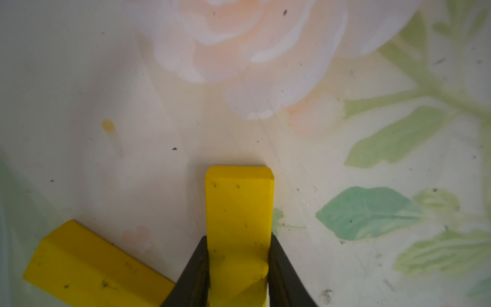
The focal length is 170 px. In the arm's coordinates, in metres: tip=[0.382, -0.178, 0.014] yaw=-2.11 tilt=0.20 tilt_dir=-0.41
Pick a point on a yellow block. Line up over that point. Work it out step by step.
Yellow block: pixel (238, 206)
Where the gripper would land: (240, 245)
Error right in the image ~ 0.000 m
Error up in the image ~ 0.031 m
Image right, in the arm's axes = (cos(yaw), sin(yaw)) = (cos(-2.11), sin(-2.11)) = (-0.513, -0.858)
Image up, in the arm's axes = (-sin(yaw), cos(yaw)) = (0.858, -0.513)
Move = error right * image right + error up * image up = 0.000 * (-0.513, -0.858) + 0.031 * (0.858, -0.513) = (0.027, -0.016) m
Goal = tip + move = (0.382, -0.178) + (0.027, -0.016) = (0.409, -0.194) m
Distance to move = sqrt(0.027**2 + (-0.016)**2) = 0.031 m
Lined up before the move (within 0.02 m)? 0.031 >= 0.02, so no
